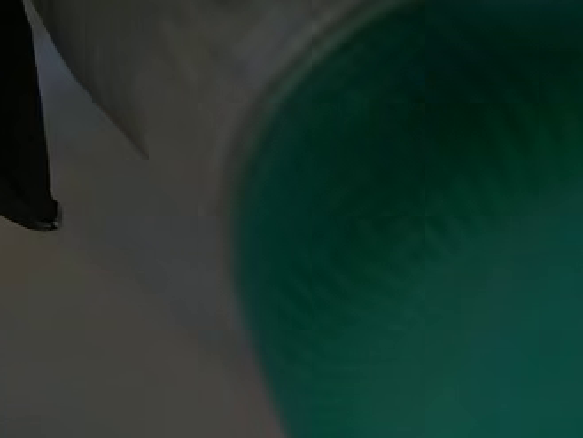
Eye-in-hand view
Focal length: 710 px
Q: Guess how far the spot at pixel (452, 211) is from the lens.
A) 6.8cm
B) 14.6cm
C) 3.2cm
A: A) 6.8cm
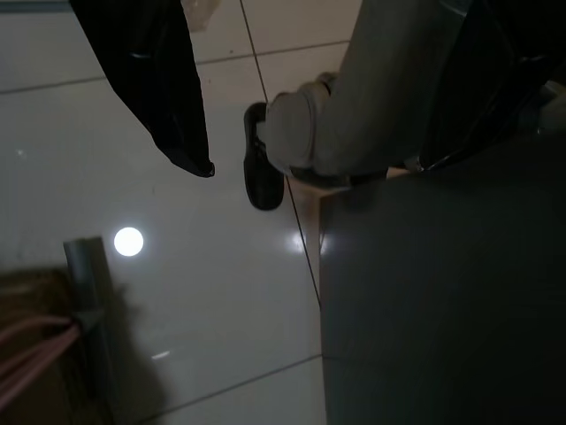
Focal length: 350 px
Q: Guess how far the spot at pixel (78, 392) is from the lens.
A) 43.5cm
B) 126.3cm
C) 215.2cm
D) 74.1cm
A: A) 43.5cm
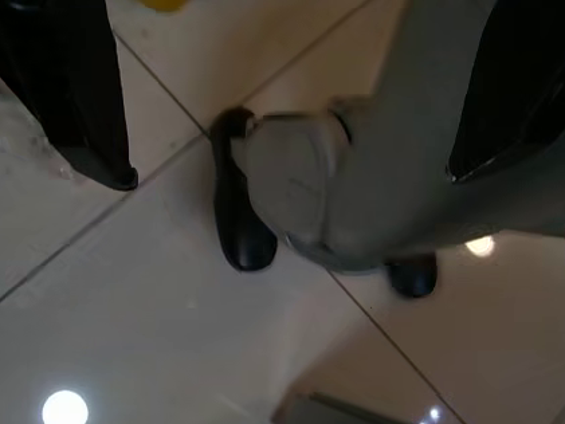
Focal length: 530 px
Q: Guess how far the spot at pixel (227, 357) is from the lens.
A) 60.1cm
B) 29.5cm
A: A) 60.1cm
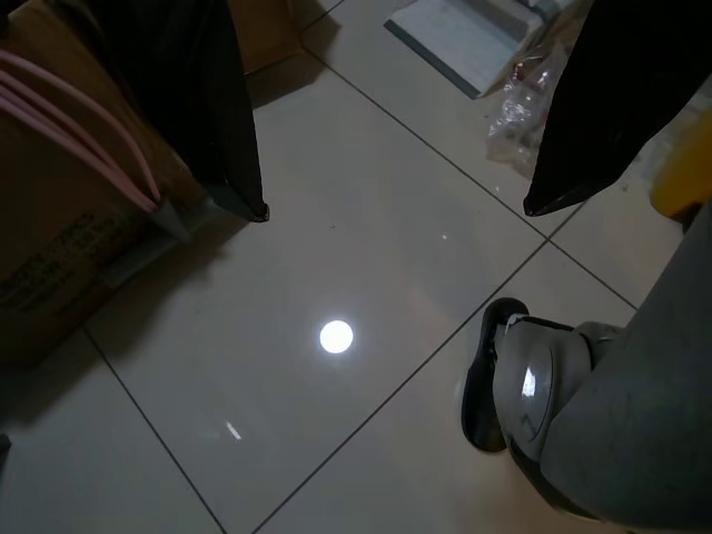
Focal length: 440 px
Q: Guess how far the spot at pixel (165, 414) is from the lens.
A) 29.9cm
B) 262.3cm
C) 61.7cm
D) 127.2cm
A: C) 61.7cm
